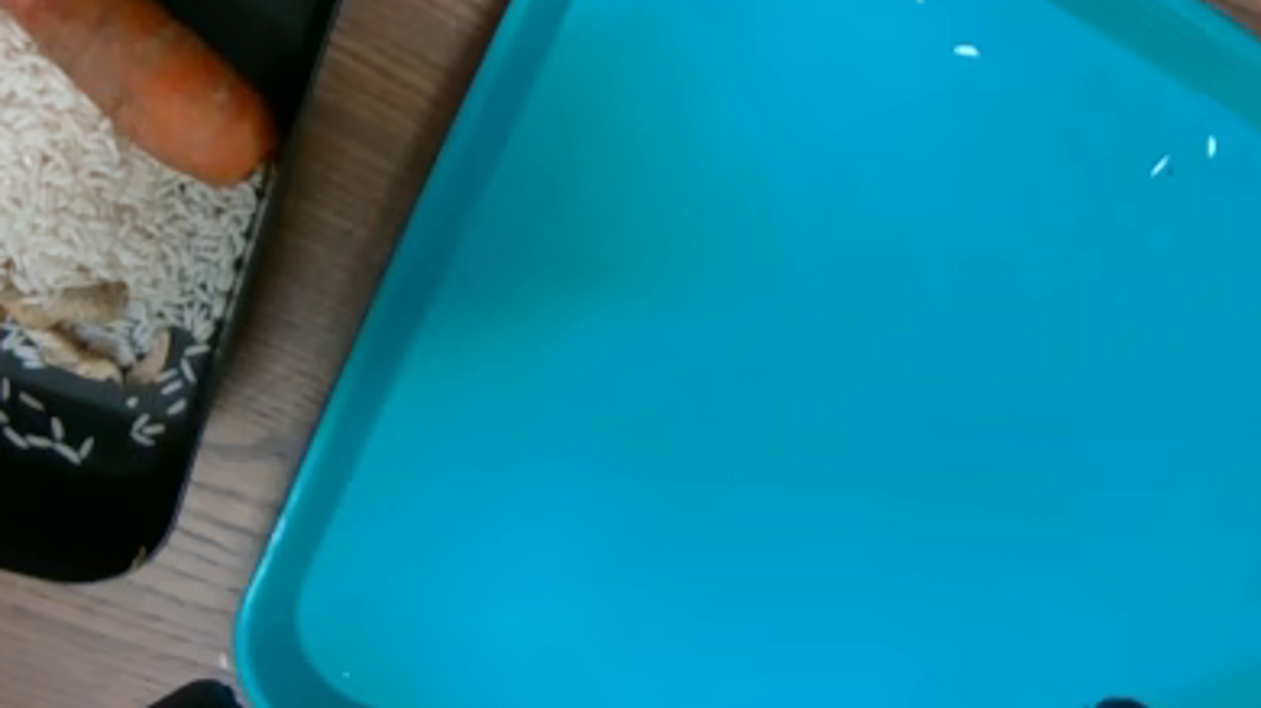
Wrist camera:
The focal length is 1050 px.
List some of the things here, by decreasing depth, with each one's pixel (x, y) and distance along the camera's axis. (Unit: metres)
- peanut: [63, 350], 0.266 m
- peanut: [105, 302], 0.262 m

